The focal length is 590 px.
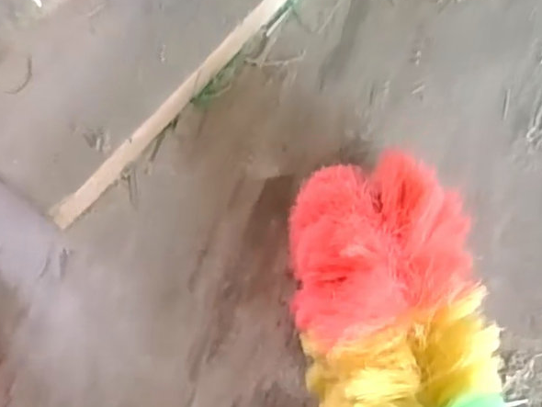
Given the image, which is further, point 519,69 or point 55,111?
point 519,69

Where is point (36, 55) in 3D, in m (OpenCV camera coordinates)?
(-0.233, -0.142, 0.608)

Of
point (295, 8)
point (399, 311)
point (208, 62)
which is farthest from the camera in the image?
point (295, 8)

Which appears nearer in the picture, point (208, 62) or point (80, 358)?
point (80, 358)

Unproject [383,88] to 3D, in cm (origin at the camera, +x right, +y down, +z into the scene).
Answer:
(11.8, -11.8, 67.8)

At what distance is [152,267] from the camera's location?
0.581 meters

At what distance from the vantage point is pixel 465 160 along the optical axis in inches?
25.39

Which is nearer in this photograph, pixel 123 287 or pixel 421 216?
pixel 421 216

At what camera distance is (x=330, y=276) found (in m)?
0.522

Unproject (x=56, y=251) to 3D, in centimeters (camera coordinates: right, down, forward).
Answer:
(-21.7, 4.9, 58.8)

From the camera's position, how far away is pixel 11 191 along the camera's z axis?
609 mm

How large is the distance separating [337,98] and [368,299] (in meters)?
0.258

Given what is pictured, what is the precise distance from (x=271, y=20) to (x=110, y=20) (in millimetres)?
173

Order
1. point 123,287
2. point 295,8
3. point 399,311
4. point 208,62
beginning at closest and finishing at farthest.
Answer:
point 399,311, point 123,287, point 208,62, point 295,8

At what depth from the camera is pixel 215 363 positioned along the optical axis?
55.9cm

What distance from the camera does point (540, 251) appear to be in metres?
0.621

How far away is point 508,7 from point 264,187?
13.50 inches

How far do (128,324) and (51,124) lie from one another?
20.9 cm

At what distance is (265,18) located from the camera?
68.3 centimetres

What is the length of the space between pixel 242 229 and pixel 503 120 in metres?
0.302

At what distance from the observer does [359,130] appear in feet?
2.145

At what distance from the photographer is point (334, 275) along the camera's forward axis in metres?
0.519

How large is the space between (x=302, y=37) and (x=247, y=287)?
286mm
